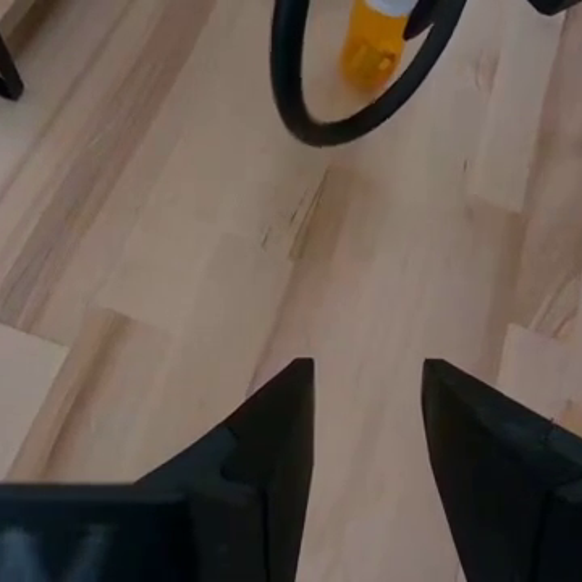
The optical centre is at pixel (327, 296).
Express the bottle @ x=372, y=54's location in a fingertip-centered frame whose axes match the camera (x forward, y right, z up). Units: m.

(0.222, 0.019, 0.173)

